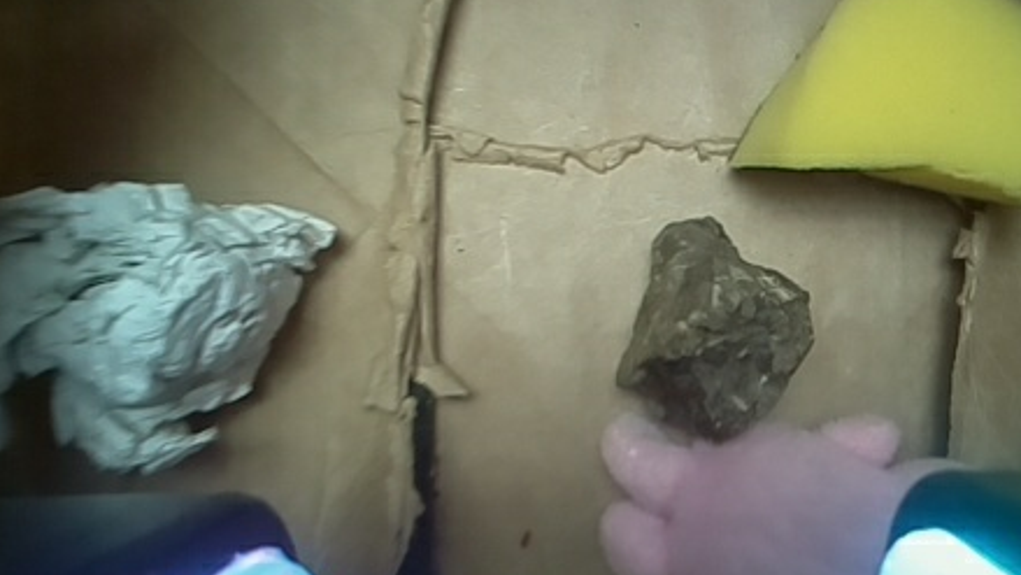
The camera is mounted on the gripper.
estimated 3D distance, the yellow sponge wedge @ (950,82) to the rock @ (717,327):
5 cm.
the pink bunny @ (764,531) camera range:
12 cm.
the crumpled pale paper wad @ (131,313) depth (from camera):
11 cm.
